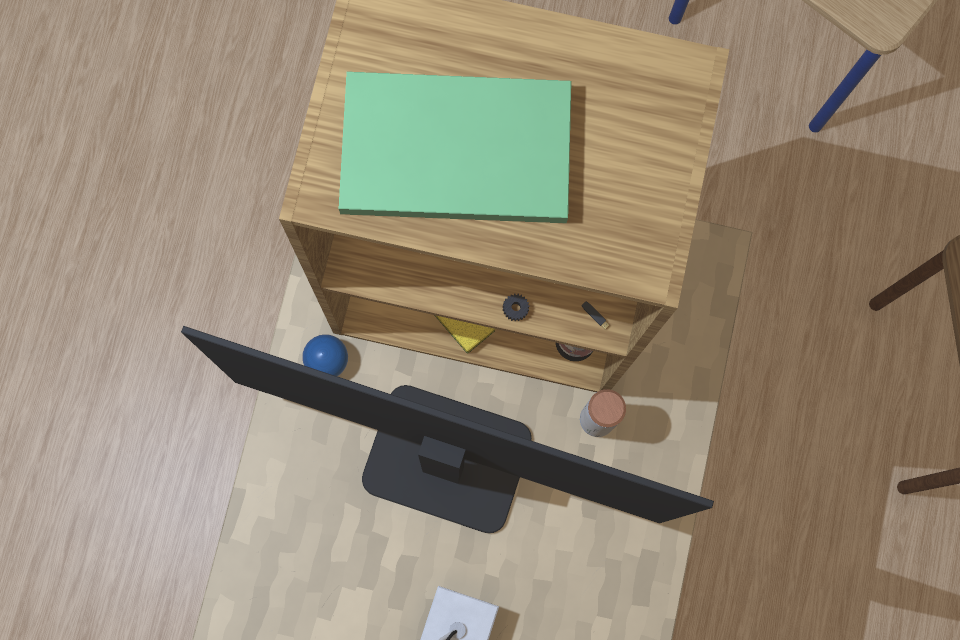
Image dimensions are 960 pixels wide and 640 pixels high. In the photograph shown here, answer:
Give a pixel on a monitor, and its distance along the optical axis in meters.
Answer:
[446,446], 1.699 meters

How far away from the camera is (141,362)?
8.966ft

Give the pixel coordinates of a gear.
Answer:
(513,313)

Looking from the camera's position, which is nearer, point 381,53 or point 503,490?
point 381,53

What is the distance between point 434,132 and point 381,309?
658 mm

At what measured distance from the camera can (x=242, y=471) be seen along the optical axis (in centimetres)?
196.6

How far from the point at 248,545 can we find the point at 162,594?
78.7cm

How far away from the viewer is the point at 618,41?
4.672 feet

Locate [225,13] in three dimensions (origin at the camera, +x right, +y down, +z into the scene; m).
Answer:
(-0.546, -0.658, 2.883)

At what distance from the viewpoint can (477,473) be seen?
77.24 inches

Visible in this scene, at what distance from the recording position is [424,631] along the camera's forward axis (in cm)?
186.6

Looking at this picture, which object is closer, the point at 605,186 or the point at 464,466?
the point at 605,186

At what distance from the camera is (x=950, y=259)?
233.3 cm

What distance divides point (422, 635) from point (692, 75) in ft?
2.894

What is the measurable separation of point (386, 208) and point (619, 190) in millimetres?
242

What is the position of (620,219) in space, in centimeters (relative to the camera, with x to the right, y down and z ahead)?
(14.5, -10.4, 138.6)

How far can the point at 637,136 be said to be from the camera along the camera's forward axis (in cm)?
140.4

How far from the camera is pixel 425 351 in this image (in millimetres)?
1992

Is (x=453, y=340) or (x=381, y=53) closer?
(x=381, y=53)
